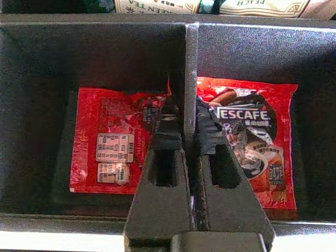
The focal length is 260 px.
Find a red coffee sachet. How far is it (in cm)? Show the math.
Location: (103, 138)
Opposite edges: (111, 193), (122, 92)
Span in pixels = √((122 − 111)² + (193 − 92)²) = 102 px
True span ≈ 7.4 cm
Depth = focal length × true span ÷ span in pixels = 260 × 7.4 ÷ 102 = 18.9 cm
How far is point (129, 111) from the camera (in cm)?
19.4
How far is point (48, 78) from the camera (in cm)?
17.3
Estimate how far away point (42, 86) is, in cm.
16.6
